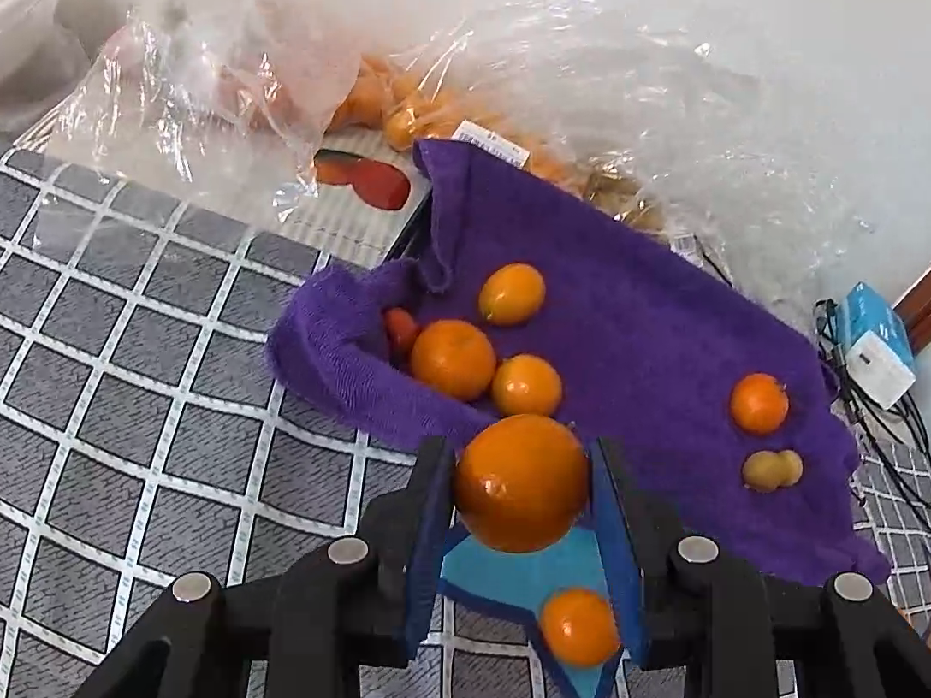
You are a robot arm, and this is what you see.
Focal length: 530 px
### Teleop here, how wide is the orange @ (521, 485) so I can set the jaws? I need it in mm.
31 millimeters wide.

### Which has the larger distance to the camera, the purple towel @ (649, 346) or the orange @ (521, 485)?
It would be the purple towel.

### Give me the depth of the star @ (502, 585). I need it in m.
Around 0.203 meters.

